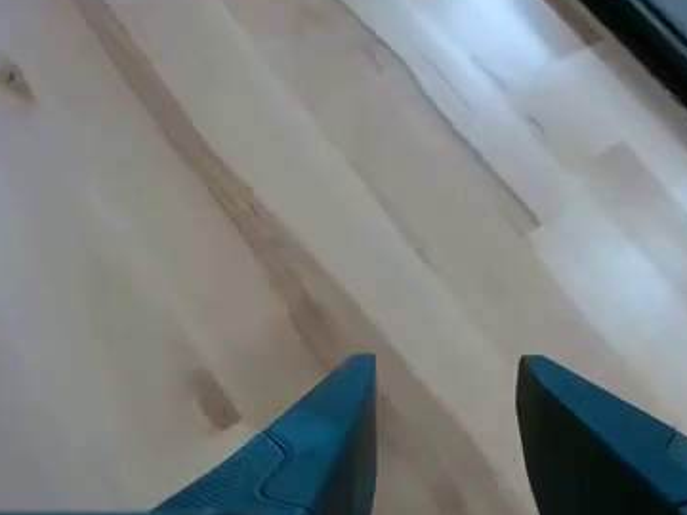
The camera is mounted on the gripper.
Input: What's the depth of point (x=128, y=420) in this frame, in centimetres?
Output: 19.3 cm
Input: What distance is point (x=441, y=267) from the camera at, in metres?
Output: 0.239 m
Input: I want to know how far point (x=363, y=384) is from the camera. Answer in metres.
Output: 0.092 m
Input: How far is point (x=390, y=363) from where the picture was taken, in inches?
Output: 8.5 in
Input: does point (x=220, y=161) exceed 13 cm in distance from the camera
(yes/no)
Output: yes
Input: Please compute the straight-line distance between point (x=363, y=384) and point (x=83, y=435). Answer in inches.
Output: 5.1 in
